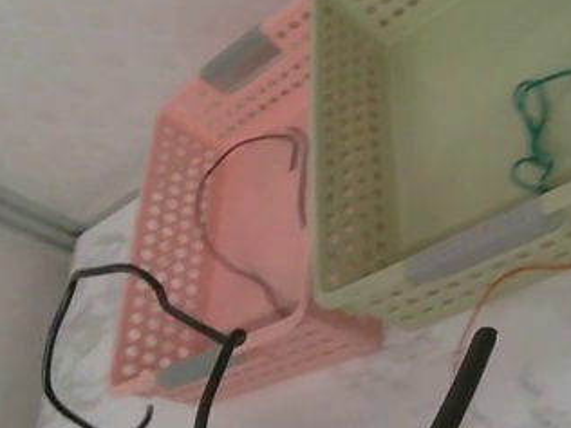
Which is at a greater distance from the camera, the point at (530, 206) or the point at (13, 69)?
That's the point at (13, 69).

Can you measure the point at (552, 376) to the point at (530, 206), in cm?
That's roughly 10.4 cm.

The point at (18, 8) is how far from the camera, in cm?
Roughly 67.5 cm.

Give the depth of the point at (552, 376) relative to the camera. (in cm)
36.5 cm or so.

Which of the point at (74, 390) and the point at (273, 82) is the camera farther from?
The point at (74, 390), I'd say.

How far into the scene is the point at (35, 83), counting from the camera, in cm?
Roughly 75.8 cm from the viewpoint.

